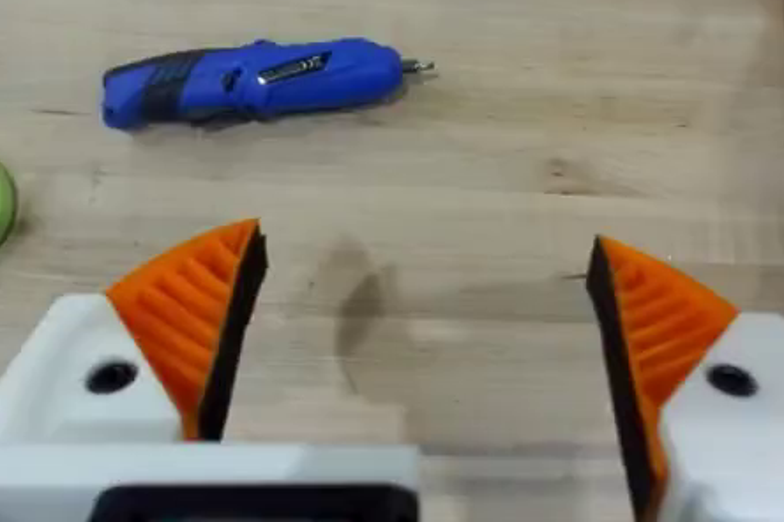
For this image, determine the depth of the blue screwdriver. Use a full sentence.
The depth of the blue screwdriver is 435 mm.
Give your best guess for how wide the blue screwdriver is. Use a full sentence.
To grasp the blue screwdriver, the gripper must open about 53 mm.
Check the length of the blue screwdriver. Use a full sentence.
From one end to the other, the blue screwdriver is roughly 229 mm.
